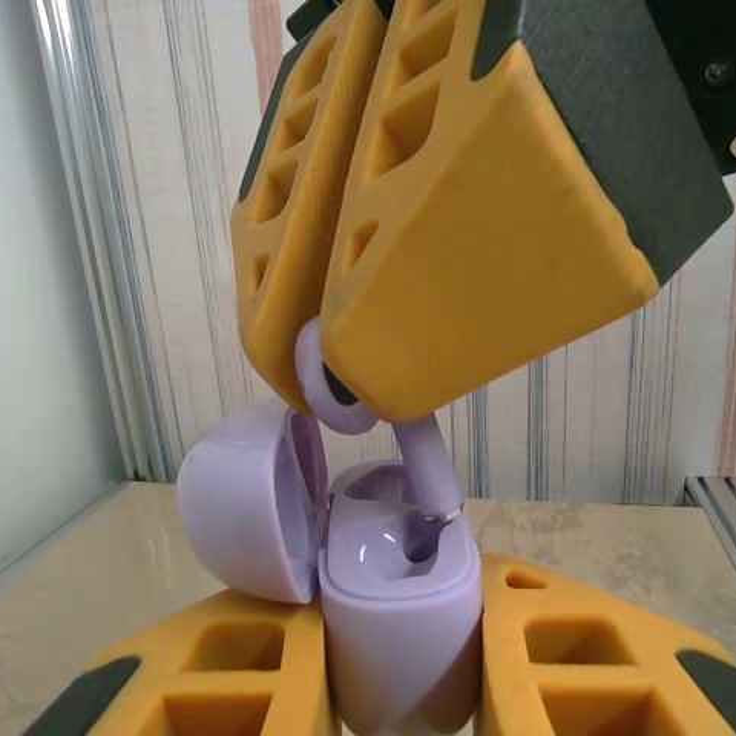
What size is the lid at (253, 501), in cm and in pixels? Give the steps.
True size ≈ 2.4 cm
Edges: (253, 407), (253, 595)
Size in pixels = 595 - 407 = 188 px
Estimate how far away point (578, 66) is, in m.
0.064
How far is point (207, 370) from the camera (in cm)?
81.3
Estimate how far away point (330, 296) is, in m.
0.070
